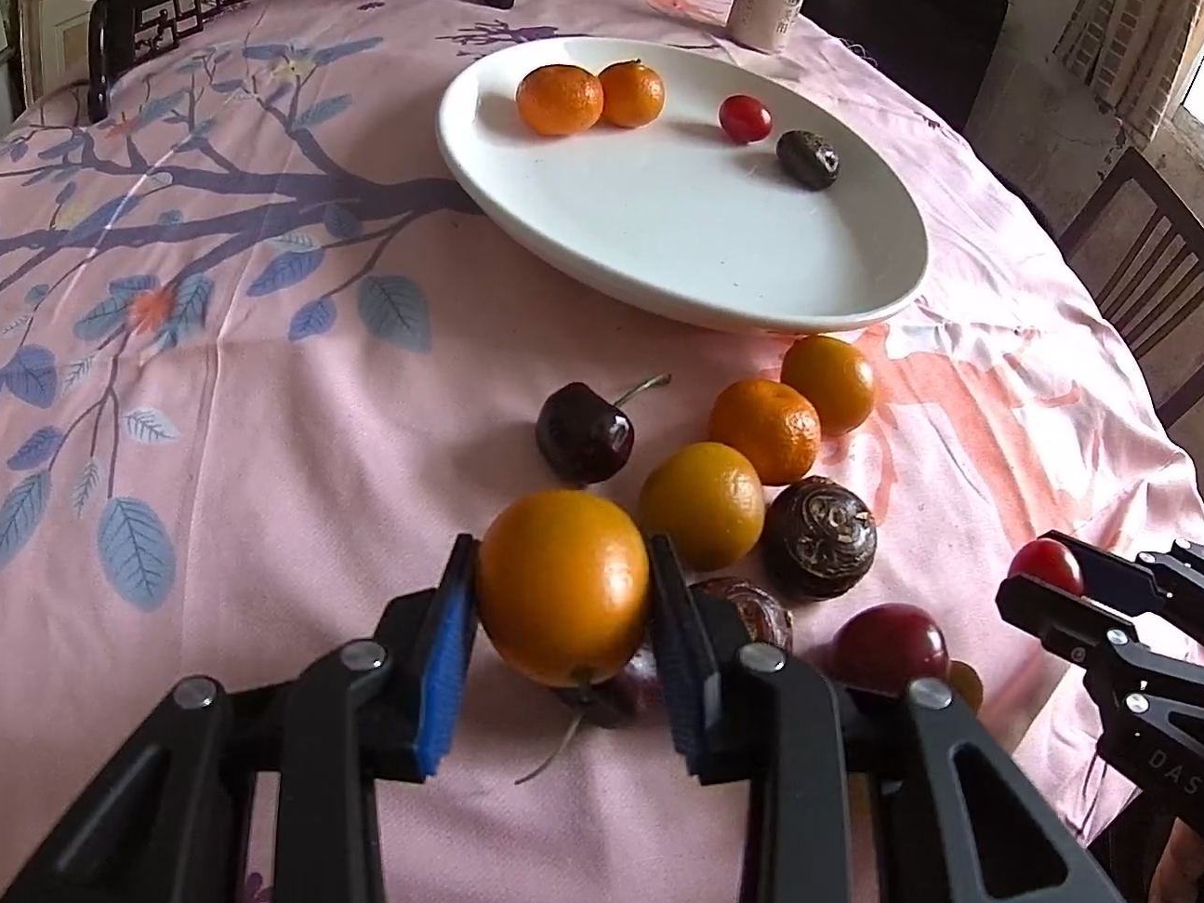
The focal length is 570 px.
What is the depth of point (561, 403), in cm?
17.1
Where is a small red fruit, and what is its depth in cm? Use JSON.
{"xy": [746, 119], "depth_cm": 29.6}
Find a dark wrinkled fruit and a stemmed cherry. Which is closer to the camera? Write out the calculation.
Dark wrinkled fruit: pixel (806, 159), depth ~ 28.3 cm
Stemmed cherry: pixel (585, 433), depth ~ 16.6 cm
Depths: 16.6 < 28.3
Closer to the camera: stemmed cherry
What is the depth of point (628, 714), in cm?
12.7
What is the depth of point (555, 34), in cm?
39.6
